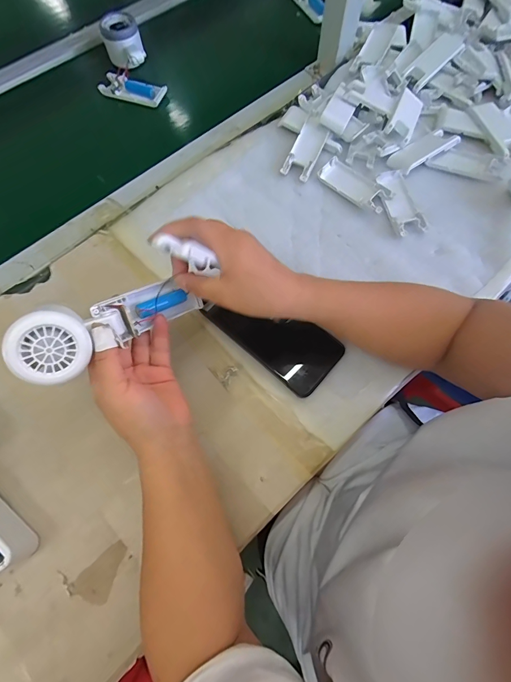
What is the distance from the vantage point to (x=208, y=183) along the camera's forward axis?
46.9 centimetres

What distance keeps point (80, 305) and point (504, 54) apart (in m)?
0.745

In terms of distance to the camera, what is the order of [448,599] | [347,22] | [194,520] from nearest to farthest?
[448,599] → [194,520] → [347,22]

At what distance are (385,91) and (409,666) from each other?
25.83 inches

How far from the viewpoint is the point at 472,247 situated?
426 millimetres

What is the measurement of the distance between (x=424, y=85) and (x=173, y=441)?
607 millimetres

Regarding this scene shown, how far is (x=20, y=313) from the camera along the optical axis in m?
0.409

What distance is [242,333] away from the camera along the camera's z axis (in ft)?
1.263

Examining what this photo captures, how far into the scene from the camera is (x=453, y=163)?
46.1 cm

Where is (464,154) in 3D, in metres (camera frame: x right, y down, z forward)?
(0.290, -0.259, 0.467)

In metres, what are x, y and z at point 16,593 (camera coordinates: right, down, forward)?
(-0.221, 0.234, 0.312)

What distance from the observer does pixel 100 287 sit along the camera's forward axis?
1.382 feet

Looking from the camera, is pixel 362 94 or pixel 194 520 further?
pixel 362 94

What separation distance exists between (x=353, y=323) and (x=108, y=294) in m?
0.295

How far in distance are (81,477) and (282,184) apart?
1.433ft

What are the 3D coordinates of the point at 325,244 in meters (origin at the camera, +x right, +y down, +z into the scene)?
(0.091, -0.126, 0.438)

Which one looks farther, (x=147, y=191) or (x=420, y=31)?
(x=420, y=31)

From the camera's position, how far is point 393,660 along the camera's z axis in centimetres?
21.9

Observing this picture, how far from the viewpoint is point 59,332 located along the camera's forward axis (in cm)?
25.1

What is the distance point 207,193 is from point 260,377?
0.888 feet

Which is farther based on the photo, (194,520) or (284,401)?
(284,401)

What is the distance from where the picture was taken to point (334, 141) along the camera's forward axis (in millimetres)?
482

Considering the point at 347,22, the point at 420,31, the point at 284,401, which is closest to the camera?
the point at 284,401
